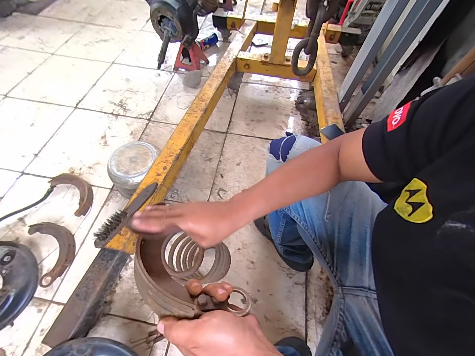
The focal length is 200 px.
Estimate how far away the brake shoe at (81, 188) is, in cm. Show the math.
Edge pixels: (55, 176), (85, 214)
Real size parallel to the image plane ~ 19.8 cm
Apparent size = sqrt((85 - 55)**2 + (214 - 176)**2) = 48 px
Distance = focal length * real size / apparent size = 200 * 19.8 / 48 = 82.5 cm
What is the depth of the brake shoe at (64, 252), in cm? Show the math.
Edge pixels: (47, 221), (47, 287)
Real size parallel to the image plane ~ 23.2 cm
Apparent size = 287 - 221 = 66 px
Distance = focal length * real size / apparent size = 200 * 23.2 / 66 = 70.3 cm
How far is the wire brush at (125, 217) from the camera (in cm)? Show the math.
Edge pixels: (156, 182), (94, 244)
Real size parallel to the image plane ~ 26.7 cm
Apparent size = sqrt((156 - 94)**2 + (244 - 182)**2) = 88 px
Distance = focal length * real size / apparent size = 200 * 26.7 / 88 = 60.7 cm
